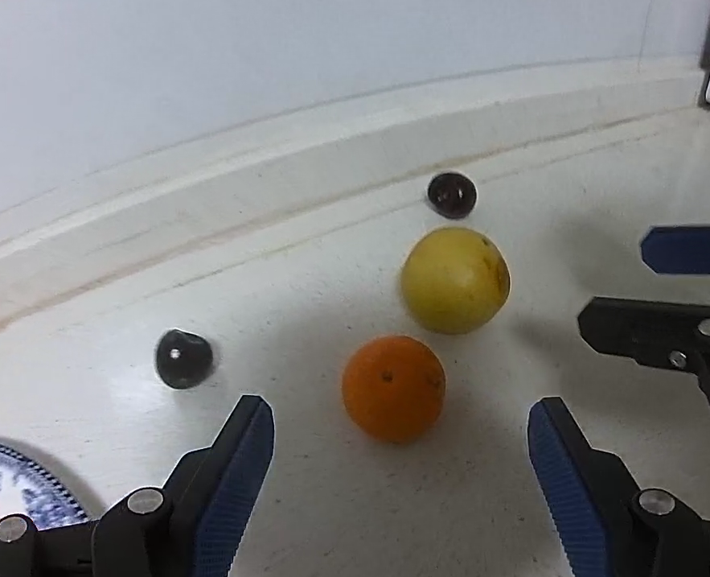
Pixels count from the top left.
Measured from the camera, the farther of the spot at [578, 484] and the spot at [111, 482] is the spot at [111, 482].
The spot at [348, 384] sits 188 mm from the camera.
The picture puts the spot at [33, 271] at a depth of 251 mm.
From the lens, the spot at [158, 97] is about 242 mm away.
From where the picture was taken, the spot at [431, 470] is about 186 mm away.
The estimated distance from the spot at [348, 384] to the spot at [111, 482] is 115 mm.
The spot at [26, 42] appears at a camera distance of 186 mm.
